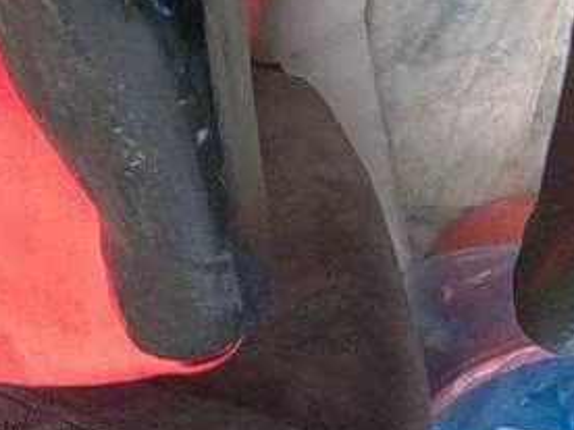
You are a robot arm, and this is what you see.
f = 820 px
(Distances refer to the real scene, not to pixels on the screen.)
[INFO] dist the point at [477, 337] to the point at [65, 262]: 37 cm.
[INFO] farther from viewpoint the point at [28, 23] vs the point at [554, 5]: The point at [554, 5].
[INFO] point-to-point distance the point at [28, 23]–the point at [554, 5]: 65 cm.
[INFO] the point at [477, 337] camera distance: 51 cm.
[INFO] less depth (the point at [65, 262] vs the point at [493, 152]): The point at [65, 262].
